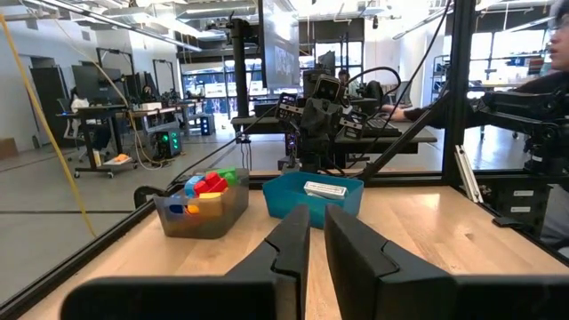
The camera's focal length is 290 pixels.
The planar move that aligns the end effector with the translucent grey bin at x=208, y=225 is fifteen centimetres left and twenty-three centimetres down.
